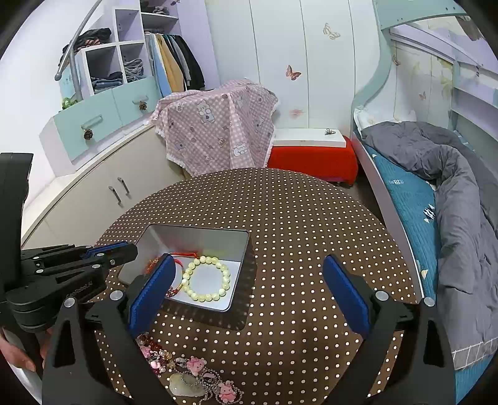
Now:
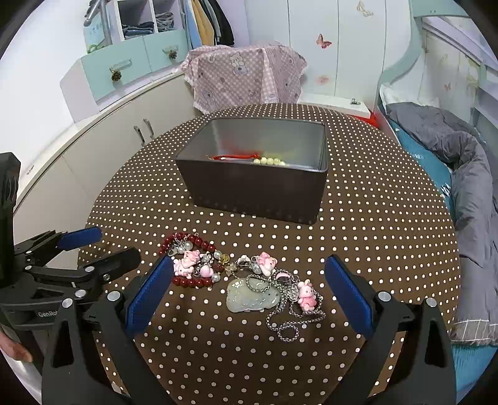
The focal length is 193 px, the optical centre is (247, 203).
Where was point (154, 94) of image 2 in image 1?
[126, 151]
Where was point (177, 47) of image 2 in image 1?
[147, 96]
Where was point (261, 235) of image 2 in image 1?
[196, 339]
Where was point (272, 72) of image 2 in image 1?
[239, 118]
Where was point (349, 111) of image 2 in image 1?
[324, 143]
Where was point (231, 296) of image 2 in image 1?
[172, 385]
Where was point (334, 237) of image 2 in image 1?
[259, 342]
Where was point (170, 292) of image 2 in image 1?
hidden
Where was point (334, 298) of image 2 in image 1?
[253, 393]
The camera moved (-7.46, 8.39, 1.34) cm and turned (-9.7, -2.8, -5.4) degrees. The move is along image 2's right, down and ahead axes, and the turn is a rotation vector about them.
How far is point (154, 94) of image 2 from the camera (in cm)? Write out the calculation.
In image 1: (126, 151)
Lens distortion: too large to triangulate
Depth ≈ 72.1 cm
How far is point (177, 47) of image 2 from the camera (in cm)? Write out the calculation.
In image 1: (147, 96)
Lens distortion: too large to triangulate
Depth ≈ 79.9 cm
